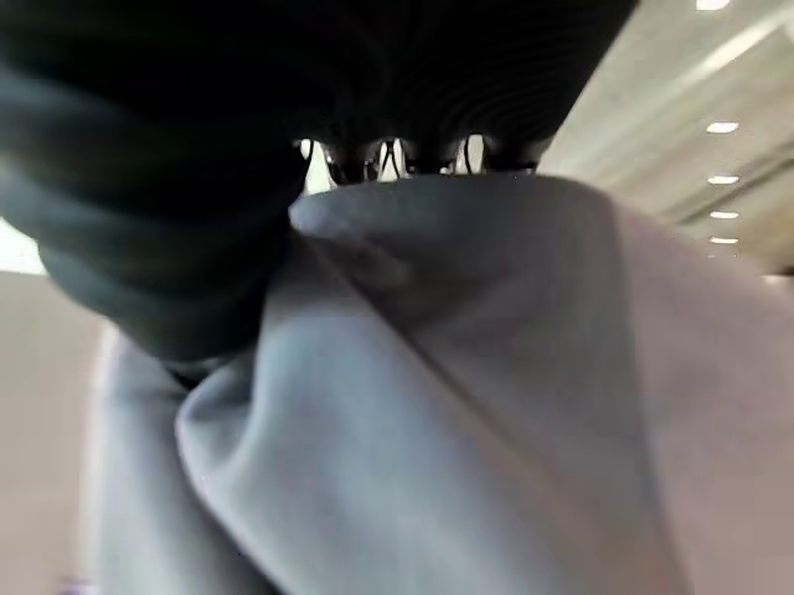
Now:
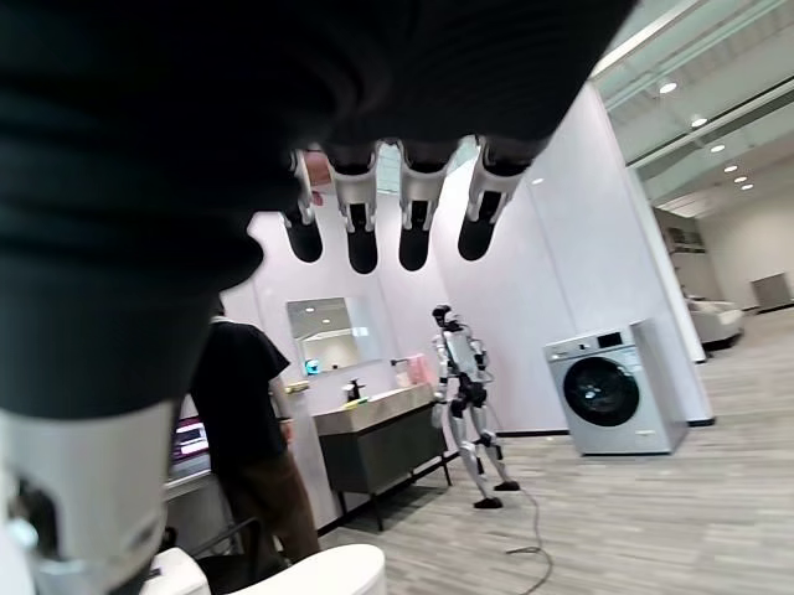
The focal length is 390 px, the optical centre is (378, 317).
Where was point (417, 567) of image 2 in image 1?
out of view
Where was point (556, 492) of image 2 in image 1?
out of view
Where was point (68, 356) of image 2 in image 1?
on the gripper
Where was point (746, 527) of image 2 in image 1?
out of view
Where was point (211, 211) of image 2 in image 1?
on the gripper
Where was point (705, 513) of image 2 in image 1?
out of view
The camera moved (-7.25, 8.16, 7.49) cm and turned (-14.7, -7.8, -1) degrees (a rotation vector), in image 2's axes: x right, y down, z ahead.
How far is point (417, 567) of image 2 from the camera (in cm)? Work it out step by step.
Same point in image 1: out of view, so can't triangulate
Depth by eye ≈ 202.5 cm
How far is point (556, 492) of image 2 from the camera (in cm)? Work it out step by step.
Same point in image 1: out of view, so can't triangulate
Depth by eye ≈ 241.8 cm
